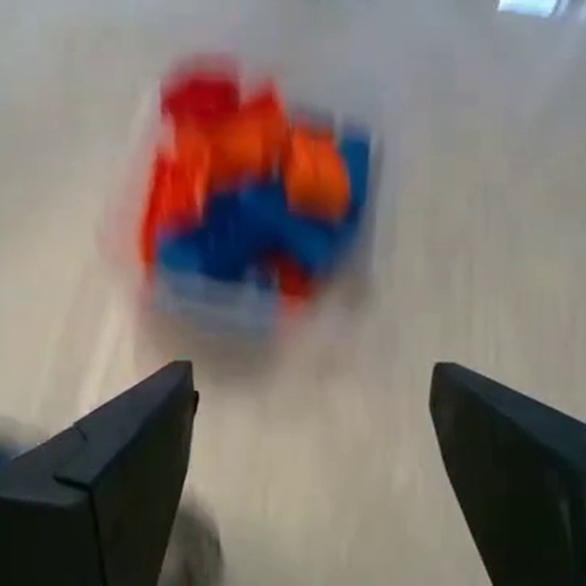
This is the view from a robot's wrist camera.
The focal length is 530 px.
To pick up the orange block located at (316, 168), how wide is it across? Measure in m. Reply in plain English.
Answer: Edge to edge, the orange block located at (316, 168) spans 0.039 m.
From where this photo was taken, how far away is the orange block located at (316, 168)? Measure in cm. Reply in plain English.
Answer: The camera sees the orange block located at (316, 168) at a depth of 30.8 cm.
